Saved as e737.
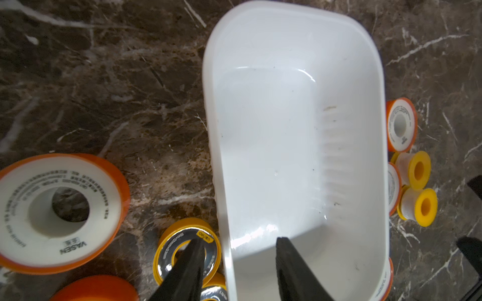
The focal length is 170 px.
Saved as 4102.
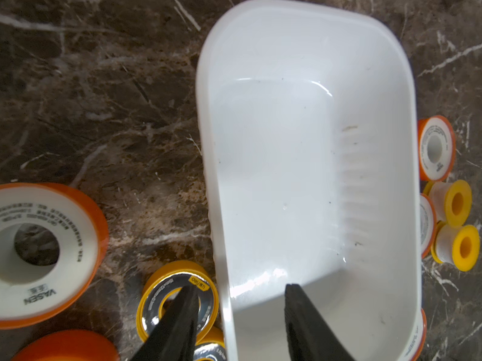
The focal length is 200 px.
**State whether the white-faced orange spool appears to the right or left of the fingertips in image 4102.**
left

